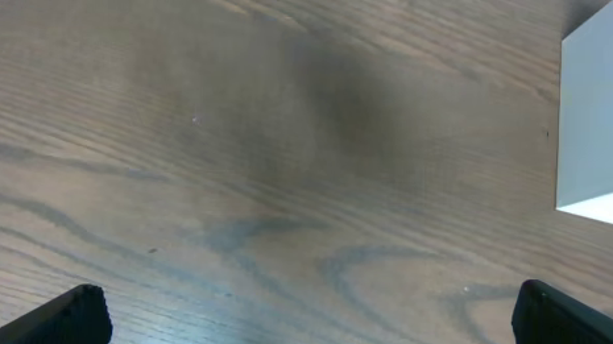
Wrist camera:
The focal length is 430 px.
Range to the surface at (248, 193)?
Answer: It's 371 mm away.
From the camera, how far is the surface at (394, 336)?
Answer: It's 357 mm away.
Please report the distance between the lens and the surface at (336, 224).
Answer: Roughly 374 mm.
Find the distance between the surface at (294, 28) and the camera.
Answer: That's 418 mm.
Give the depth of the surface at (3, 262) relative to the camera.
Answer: The camera is 333 mm from the surface at (3, 262).
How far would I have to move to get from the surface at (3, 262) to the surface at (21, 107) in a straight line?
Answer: I'd say 132 mm.
